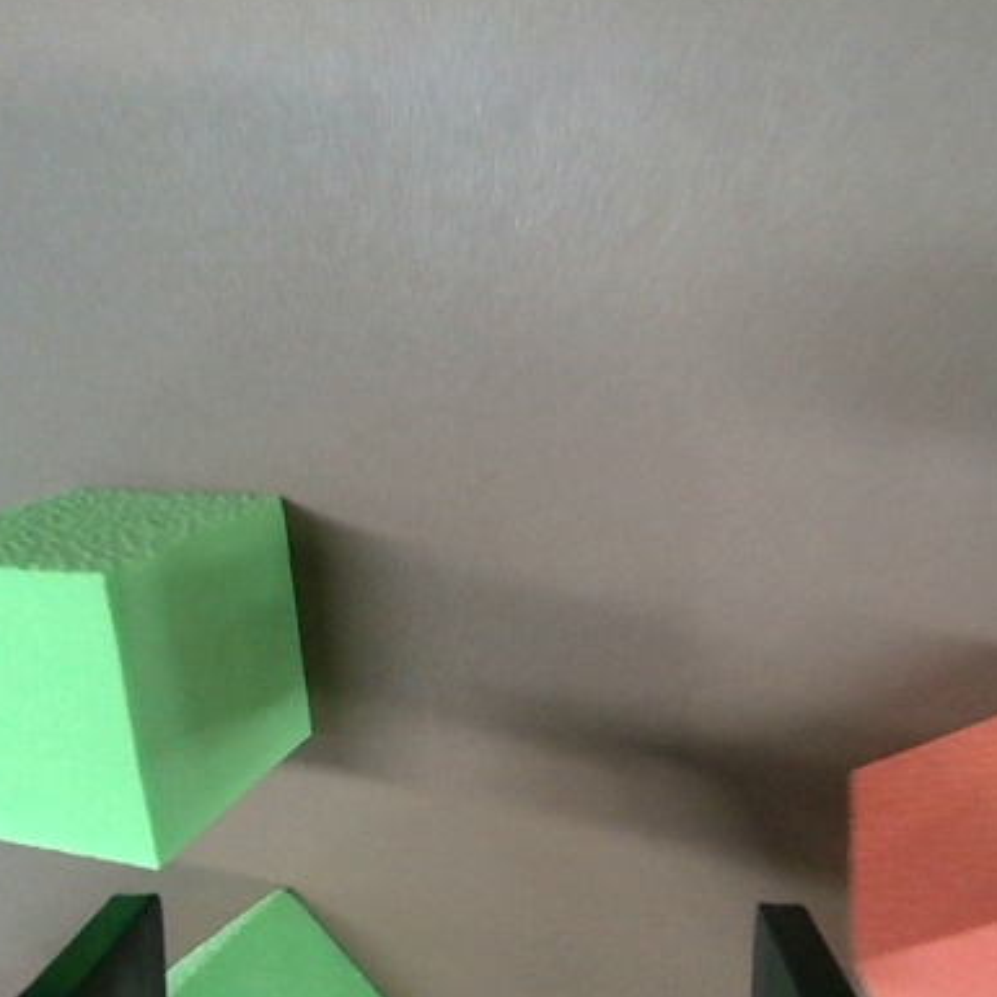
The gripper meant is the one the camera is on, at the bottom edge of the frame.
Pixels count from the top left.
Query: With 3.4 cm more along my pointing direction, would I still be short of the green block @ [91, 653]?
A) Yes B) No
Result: B
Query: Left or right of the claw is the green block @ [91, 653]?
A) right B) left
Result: B
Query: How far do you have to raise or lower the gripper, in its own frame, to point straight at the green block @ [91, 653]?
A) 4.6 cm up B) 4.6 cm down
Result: A
